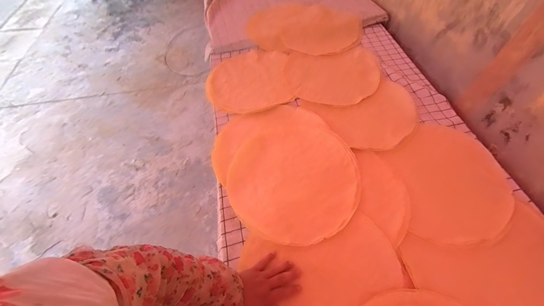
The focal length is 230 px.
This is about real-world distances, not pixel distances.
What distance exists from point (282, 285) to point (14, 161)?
268.9cm

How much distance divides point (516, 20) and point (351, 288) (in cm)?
80.8

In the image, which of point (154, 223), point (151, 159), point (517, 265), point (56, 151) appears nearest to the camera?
point (517, 265)

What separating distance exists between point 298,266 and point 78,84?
8.968 ft

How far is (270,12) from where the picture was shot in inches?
41.80

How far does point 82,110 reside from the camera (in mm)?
2025

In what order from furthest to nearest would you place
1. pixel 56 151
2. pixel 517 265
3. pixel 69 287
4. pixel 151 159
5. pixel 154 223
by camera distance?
1. pixel 56 151
2. pixel 151 159
3. pixel 154 223
4. pixel 517 265
5. pixel 69 287

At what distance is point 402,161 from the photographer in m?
0.665

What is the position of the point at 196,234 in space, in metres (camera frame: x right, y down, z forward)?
(-0.439, 0.476, 1.342)

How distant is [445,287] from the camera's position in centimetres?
48.8

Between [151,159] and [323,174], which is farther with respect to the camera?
[151,159]

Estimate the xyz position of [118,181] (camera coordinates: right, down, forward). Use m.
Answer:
(-1.074, 0.197, 1.611)

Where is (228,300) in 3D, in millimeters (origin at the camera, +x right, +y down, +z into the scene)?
(-84, 287, 449)

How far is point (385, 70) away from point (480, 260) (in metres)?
0.670

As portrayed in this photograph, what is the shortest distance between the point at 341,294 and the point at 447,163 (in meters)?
0.465

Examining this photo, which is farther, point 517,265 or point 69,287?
point 517,265

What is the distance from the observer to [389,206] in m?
0.595

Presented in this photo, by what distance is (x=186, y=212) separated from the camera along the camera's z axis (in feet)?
4.698

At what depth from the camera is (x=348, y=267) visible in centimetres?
52.0

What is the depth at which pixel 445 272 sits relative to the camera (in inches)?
19.76

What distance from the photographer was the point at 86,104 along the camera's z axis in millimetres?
2069

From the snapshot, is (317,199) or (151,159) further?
(151,159)

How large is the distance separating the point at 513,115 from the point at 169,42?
262.4 cm
